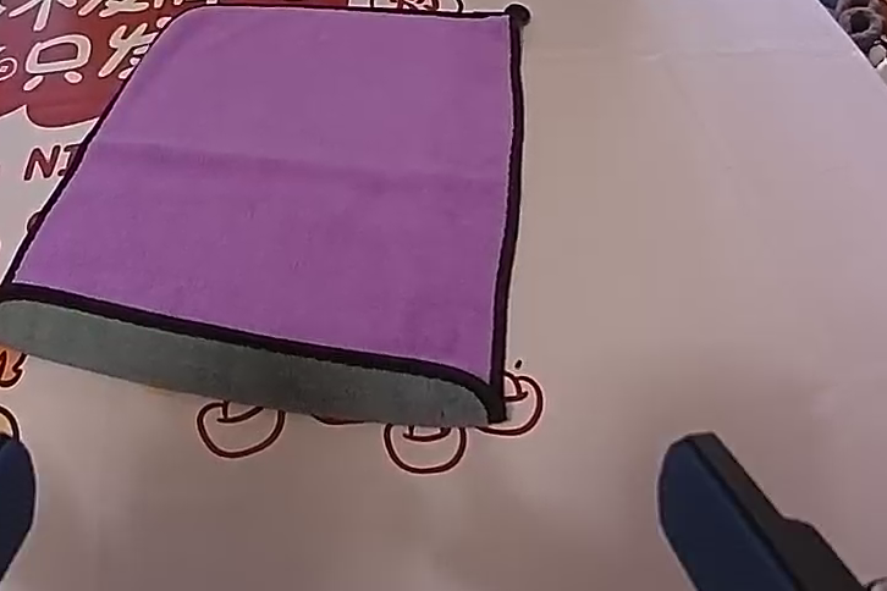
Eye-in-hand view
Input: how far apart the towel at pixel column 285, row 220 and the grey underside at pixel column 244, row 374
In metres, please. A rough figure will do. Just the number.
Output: 0.11
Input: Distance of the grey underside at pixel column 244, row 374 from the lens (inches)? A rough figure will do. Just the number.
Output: 15
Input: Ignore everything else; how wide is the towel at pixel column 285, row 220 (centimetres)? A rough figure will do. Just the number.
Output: 30
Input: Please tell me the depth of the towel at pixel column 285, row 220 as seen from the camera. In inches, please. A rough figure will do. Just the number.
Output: 18
